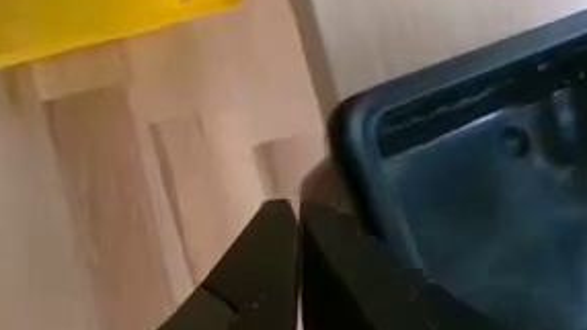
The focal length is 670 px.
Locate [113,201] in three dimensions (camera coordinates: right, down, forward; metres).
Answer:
(-0.080, 0.016, 0.293)

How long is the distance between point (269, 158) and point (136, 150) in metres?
0.066

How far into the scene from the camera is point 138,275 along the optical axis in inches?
11.56

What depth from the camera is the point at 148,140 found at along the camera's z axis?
302mm

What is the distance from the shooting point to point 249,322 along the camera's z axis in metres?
0.066

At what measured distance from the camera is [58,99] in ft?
0.941

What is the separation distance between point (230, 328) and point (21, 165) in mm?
241

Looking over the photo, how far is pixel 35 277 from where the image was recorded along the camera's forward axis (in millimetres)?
275

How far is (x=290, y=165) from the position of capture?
331 mm

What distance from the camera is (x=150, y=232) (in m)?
0.298

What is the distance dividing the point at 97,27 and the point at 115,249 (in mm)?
100

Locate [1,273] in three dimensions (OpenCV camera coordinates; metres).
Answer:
(-0.121, 0.045, 0.270)

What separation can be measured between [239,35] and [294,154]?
0.065 meters

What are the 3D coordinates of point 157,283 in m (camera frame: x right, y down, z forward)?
(-0.061, 0.053, 0.297)

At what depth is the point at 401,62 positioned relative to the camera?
0.188m

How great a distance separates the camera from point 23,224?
275 millimetres

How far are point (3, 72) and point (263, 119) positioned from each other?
123 mm
